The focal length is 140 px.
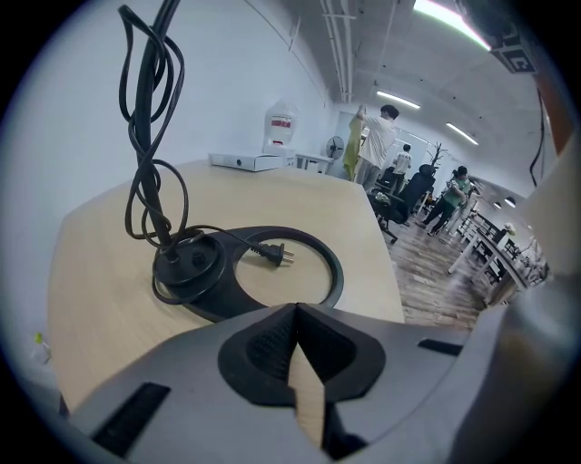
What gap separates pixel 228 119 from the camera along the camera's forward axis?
0.81 m

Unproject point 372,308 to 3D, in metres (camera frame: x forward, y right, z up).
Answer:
(0.136, 0.095, -0.088)

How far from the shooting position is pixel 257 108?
1019 mm

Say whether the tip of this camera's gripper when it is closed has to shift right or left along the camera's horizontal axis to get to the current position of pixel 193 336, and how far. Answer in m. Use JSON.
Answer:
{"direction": "left", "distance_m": 0.064}

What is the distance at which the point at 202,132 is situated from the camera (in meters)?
0.69

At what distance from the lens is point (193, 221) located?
21.9 cm

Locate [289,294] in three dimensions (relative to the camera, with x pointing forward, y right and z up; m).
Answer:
(0.143, -0.003, -0.065)

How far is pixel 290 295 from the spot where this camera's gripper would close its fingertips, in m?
0.04

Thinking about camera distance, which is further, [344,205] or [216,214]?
[344,205]

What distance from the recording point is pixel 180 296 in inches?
3.87

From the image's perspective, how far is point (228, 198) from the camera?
0.32 metres

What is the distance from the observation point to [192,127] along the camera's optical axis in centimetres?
60.2

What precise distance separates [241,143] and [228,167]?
2.327 feet

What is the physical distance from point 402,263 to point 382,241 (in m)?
1.65

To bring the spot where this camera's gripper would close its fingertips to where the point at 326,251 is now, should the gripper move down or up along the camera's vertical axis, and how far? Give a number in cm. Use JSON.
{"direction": "up", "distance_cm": 2.9}

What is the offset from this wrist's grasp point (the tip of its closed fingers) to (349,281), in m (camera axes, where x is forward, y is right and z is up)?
(0.056, 0.066, -0.008)

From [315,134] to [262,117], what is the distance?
2218 millimetres

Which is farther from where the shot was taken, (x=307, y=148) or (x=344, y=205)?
(x=307, y=148)

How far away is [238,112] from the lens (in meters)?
0.86

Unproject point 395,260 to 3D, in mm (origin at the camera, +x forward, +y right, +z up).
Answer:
(1408, 1241, -317)

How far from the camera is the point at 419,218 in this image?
289.4 cm

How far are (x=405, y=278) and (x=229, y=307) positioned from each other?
1.71m

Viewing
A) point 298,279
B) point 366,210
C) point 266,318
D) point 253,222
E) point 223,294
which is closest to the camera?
point 266,318

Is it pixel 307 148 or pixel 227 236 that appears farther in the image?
pixel 307 148

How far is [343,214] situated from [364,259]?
0.511 ft

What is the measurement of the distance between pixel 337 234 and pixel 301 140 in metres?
2.70

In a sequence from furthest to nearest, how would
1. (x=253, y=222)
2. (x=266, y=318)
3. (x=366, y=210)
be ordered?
(x=366, y=210)
(x=253, y=222)
(x=266, y=318)
